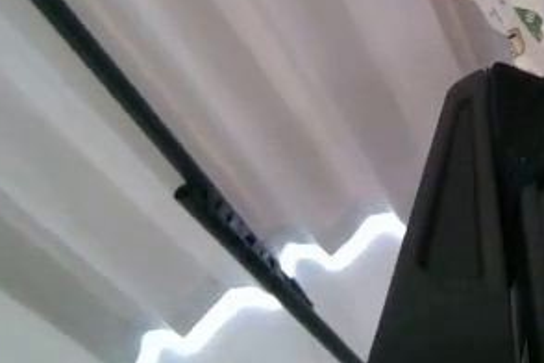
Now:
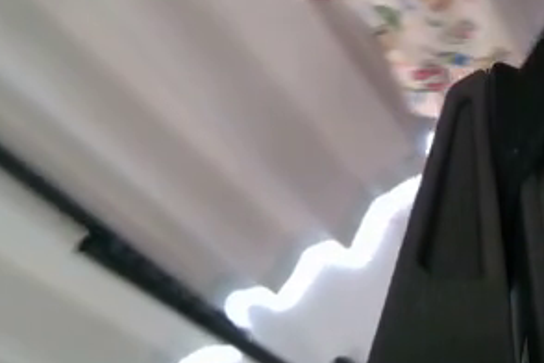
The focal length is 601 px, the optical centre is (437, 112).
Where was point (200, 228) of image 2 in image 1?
[278, 185]
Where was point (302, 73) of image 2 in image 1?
[405, 53]
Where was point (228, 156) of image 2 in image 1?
[318, 121]
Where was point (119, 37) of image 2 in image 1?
out of view
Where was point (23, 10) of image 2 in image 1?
out of view
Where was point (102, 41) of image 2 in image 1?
out of view
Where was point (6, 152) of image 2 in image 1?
[137, 90]
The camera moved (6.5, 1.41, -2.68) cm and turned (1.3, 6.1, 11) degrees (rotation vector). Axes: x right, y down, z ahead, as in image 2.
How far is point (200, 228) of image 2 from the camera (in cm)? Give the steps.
Same point in image 1: (278, 185)
Lens distortion: small
Without the rotation = (278, 185) rotated by (-1.3, -6.1, -11) degrees = (226, 238)
Disparity in x = 226 − 200 = 26 px
Pixels from centre = 226 − 437 = -211 px
Depth = (focal length × move right − pixels from centre × move ahead) ÷ disparity = (601 × 6.5 − (-211) × (-2.68)) ÷ 26 = (3906.5 − 565.48) ÷ 26 = 3341.02 ÷ 26 = 128.5 cm
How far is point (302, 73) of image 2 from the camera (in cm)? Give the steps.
Same point in image 1: (405, 53)
Lens distortion: small
Without the rotation = (405, 53) rotated by (-1.3, -6.1, -11) degrees = (331, 79)
Disparity in x = 331 − 302 = 29 px
Pixels from centre = 331 − 437 = -106 px
Depth = (focal length × move right − pixels from centre × move ahead) ÷ disparity = (601 × 6.5 − (-106) × (-2.68)) ÷ 29 = (3906.5 − 284.08) ÷ 29 = 3622.42 ÷ 29 = 124.9 cm
